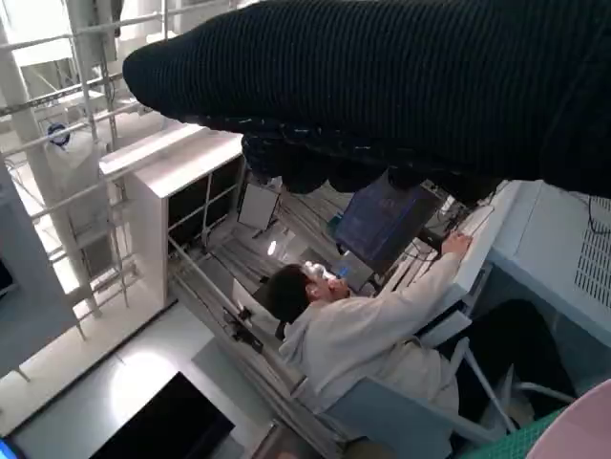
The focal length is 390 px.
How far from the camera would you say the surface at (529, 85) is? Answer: Depth: 2.2 inches.
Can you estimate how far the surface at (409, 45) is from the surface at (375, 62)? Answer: Straight line: 0.2 inches.
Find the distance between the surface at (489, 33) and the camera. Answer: Depth: 2.3 inches.
